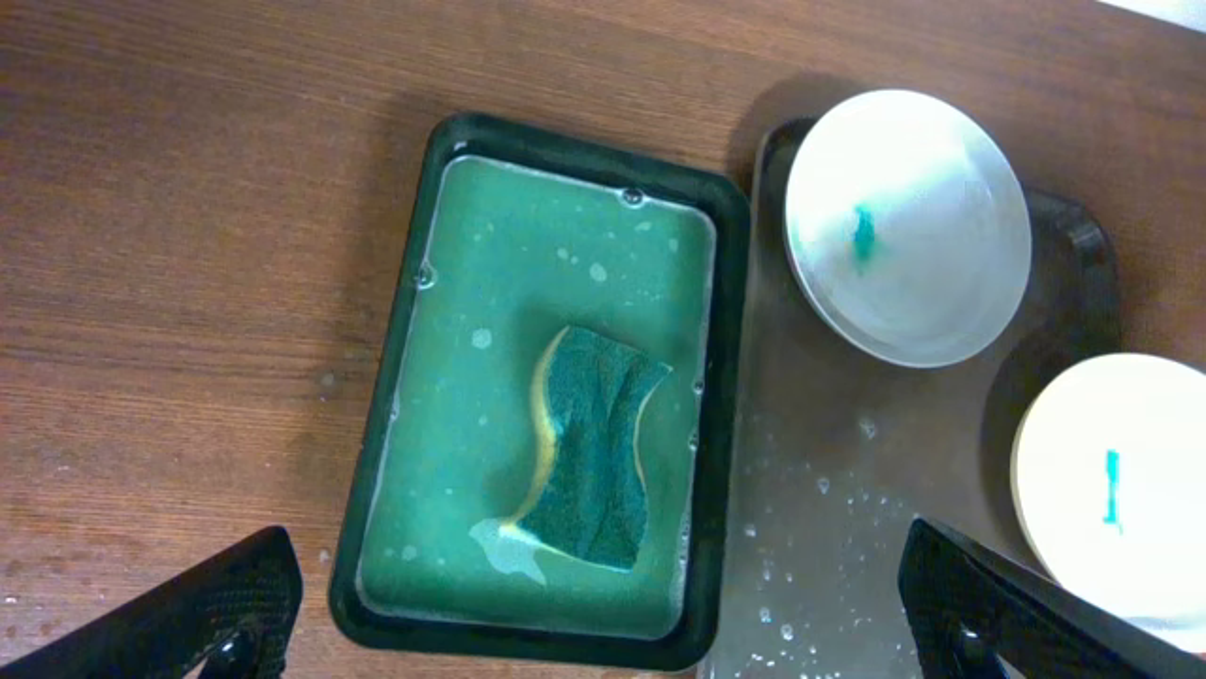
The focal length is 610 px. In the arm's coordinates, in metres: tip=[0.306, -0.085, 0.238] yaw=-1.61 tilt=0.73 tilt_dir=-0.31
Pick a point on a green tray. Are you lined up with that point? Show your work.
Green tray: pixel (394, 359)
Where the gripper would land if lowered straight down: (492, 511)
Error right in the image ≈ -0.056 m
Error up in the image ≈ 0.079 m
Image right, in the arm's axes = (cos(yaw), sin(yaw)) = (cos(-1.61), sin(-1.61)) = (-0.039, -0.999)
Image up, in the arm's axes = (-sin(yaw), cos(yaw)) = (0.999, -0.039)
Move = error right × image right + error up × image up = -0.056 × (-0.039, -0.999) + 0.079 × (0.999, -0.039) = (0.081, 0.053) m
Target = tip + move = (0.306, -0.085) + (0.081, 0.053) = (0.387, -0.032) m
Distance to move = √(0.081² + 0.053²) = 0.097 m
Lined up (within 0.02 m)? 0.097 ≥ 0.02, so no
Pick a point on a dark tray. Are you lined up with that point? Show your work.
Dark tray: pixel (850, 564)
Where the gripper would land if lowered straight down: (492, 511)
Error right in the image ≈ 0.216 m
Error up in the image ≈ -0.032 m
Image right, in the arm's axes = (cos(yaw), sin(yaw)) = (cos(-1.61), sin(-1.61)) = (-0.039, -0.999)
Image up, in the arm's axes = (-sin(yaw), cos(yaw)) = (0.999, -0.039)
Move = error right × image right + error up × image up = 0.216 × (-0.039, -0.999) + (-0.032) × (0.999, -0.039) = (-0.040, -0.215) m
Target = tip + move = (0.306, -0.085) + (-0.040, -0.215) = (0.266, -0.300) m
Distance to move = √((-0.040)² + (-0.215)²) = 0.219 m
Lined up (within 0.02 m)? 0.219 ≥ 0.02, so no
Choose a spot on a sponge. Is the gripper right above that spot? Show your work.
Sponge: pixel (602, 447)
Where the gripper would land if lowered straight down: (492, 511)
Error right in the image ≈ 0.054 m
Error up in the image ≈ 0.033 m
Image right, in the arm's axes = (cos(yaw), sin(yaw)) = (cos(-1.61), sin(-1.61)) = (-0.039, -0.999)
Image up, in the arm's axes = (-sin(yaw), cos(yaw)) = (0.999, -0.039)
Move = error right × image right + error up × image up = 0.054 × (-0.039, -0.999) + 0.033 × (0.999, -0.039) = (0.031, -0.055) m
Target = tip + move = (0.306, -0.085) + (0.031, -0.055) = (0.337, -0.140) m
Distance to move = √(0.031² + (-0.055)²) = 0.063 m
Lined up (within 0.02 m)? 0.063 ≥ 0.02, so no
